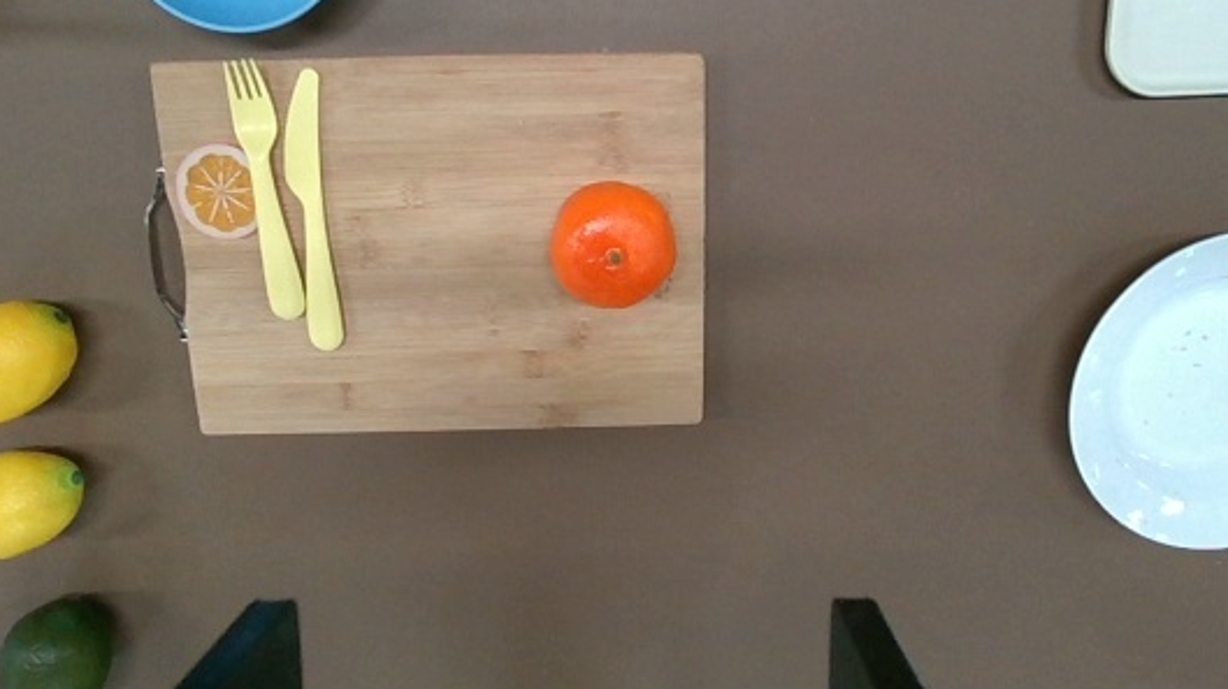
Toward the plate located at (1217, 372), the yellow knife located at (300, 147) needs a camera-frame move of 60 cm right, 14 cm down and 7 cm forward.
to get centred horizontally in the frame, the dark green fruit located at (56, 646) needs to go right.
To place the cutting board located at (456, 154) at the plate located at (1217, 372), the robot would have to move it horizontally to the right in the image.
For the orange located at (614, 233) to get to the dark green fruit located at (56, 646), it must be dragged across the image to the left.
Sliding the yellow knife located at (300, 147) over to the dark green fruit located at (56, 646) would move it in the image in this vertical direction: down.
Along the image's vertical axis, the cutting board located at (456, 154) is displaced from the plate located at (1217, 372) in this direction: up.
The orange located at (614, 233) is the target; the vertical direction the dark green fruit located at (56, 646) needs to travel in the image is up.
